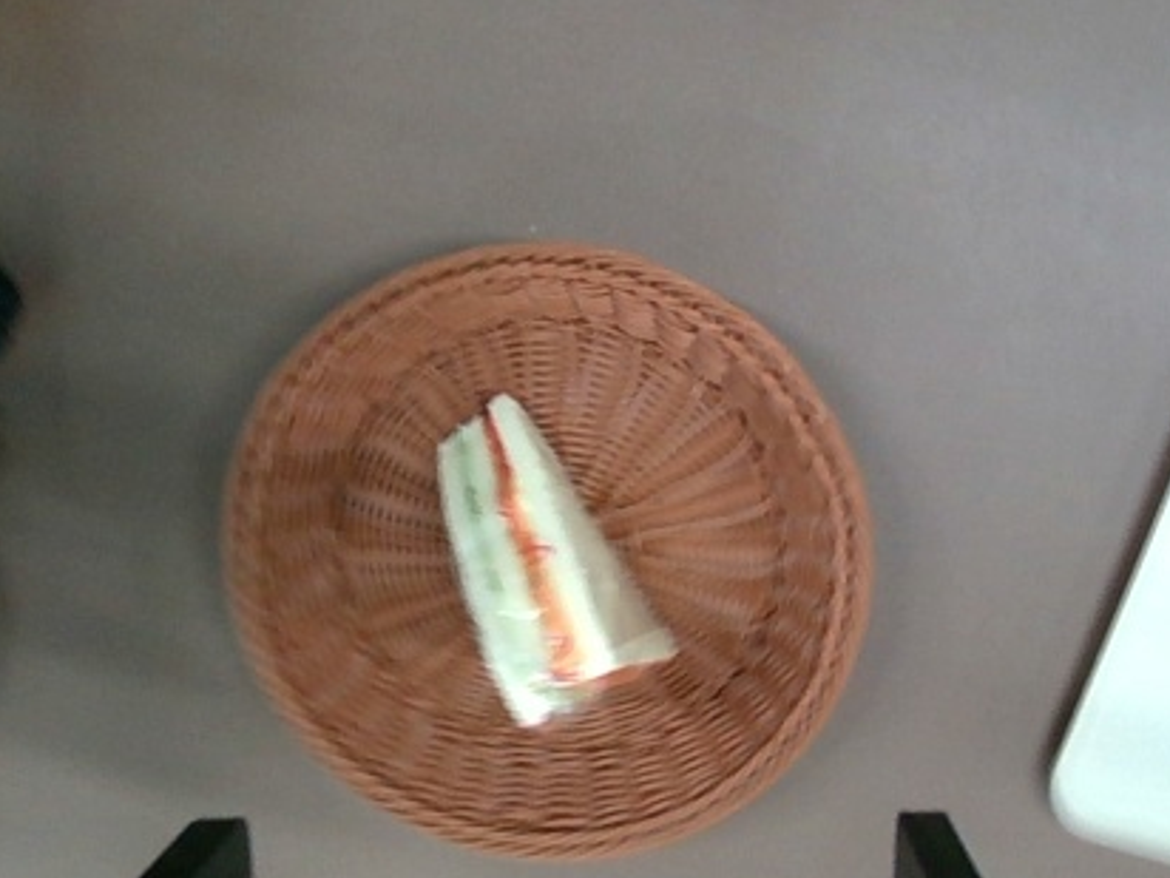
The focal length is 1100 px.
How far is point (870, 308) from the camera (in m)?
0.526
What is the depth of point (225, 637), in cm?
56.5
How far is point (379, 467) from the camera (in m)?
0.530
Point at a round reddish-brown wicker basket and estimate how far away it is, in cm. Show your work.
Position in the image: (694, 436)
Endpoints: (228, 551), (870, 551)
Span in pixels = 870 − 228 = 642 px
Physical span ≈ 28.9 cm
Distance = focal length × physical span / span in pixels = 1100 × 28.9 / 642 = 49.5 cm
